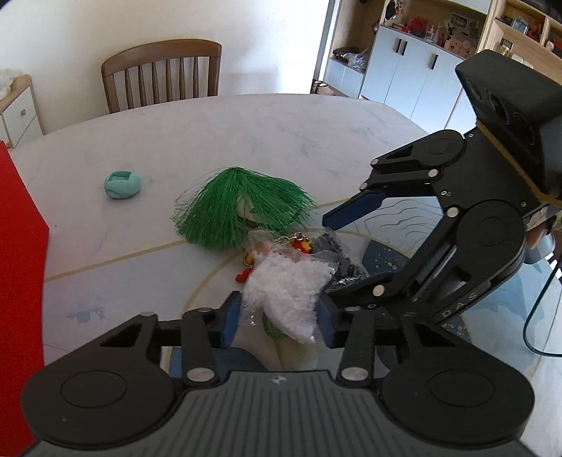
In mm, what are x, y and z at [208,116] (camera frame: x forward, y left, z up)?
(356, 104, 176)

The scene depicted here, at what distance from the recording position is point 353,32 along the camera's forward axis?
2.267 m

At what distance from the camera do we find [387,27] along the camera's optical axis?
1669 mm

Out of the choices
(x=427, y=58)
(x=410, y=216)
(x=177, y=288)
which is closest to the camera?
(x=177, y=288)

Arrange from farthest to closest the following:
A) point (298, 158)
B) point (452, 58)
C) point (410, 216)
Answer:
point (452, 58), point (298, 158), point (410, 216)

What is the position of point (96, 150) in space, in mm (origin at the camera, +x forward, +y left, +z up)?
(278, 243, 112)

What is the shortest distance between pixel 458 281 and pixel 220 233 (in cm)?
16.0

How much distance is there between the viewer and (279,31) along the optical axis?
2.997 feet

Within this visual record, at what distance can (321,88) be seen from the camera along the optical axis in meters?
2.569

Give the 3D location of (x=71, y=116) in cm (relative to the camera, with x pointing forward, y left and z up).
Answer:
(74.2, 84.1, 47.8)

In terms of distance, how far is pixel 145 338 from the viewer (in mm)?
76

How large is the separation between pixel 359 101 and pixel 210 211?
474 millimetres

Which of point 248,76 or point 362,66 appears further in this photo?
point 362,66

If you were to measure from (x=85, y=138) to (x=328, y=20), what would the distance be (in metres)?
2.960

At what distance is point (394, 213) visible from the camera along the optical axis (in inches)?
10.79

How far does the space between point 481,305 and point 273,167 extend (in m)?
0.276

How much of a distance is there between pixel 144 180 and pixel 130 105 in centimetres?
81.8

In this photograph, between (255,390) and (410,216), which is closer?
(255,390)

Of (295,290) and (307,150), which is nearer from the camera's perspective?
(295,290)

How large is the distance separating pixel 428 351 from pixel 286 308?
0.091 meters

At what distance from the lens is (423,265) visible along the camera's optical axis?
12.4 cm

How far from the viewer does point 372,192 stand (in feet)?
0.657

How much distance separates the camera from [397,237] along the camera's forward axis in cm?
25.0
